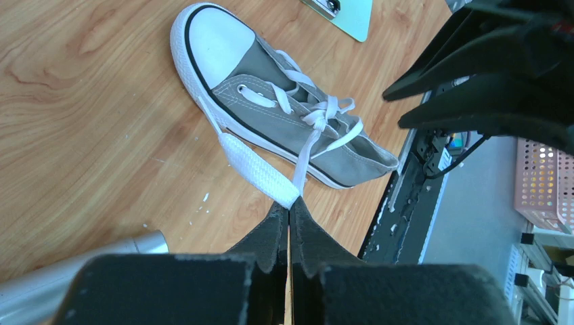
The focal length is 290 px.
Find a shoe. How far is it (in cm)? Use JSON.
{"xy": [248, 84], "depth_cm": 25.2}
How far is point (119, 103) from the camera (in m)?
0.23
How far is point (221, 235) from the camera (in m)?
0.28
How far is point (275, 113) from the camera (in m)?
0.27
